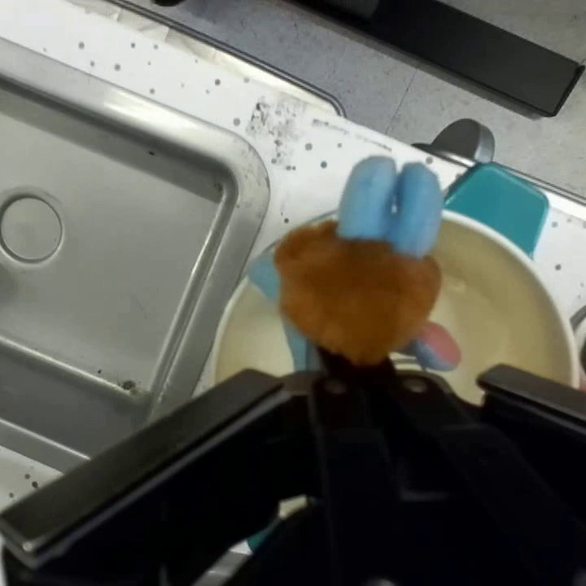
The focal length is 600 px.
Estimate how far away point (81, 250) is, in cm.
35.5
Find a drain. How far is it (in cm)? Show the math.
Location: (28, 230)
Edge pixels: (2, 206), (56, 251)
Size in the image = sqrt((56 - 2)**2 + (251 - 206)**2) = 70 px
Real size ~ 4.1 cm
Depth = focal length * real size / size in the image = 600 * 4.1 / 70 = 35.1 cm
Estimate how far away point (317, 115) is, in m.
0.266
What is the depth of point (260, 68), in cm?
39.5
